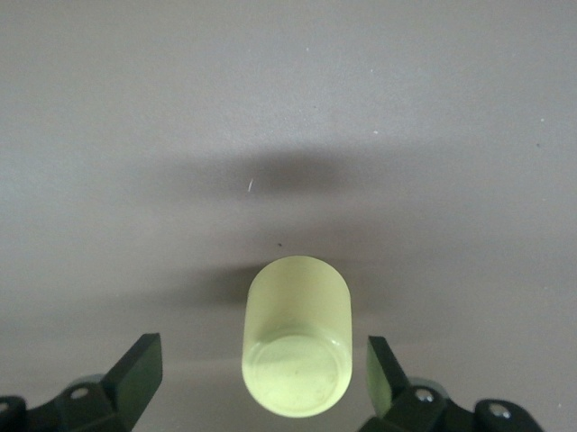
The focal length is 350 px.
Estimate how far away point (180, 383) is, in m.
0.272
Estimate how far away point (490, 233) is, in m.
0.244
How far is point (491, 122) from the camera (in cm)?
23.1
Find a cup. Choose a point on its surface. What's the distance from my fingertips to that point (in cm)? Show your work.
Where the fingertips would meet: pixel (267, 344), depth ≈ 16.4 cm
Cup: pixel (297, 337), depth ≈ 17.0 cm
Forward = object depth − fingertip depth = 17.0 − 16.4 = 0.6 cm
Right of the fingertips ≈ 1.4 cm
Down from the fingertips ≈ -0.1 cm
Total distance = √(forward² + right² + down²) = √(0.6² + 1.4² + (-0.1)²) = 1.5 cm
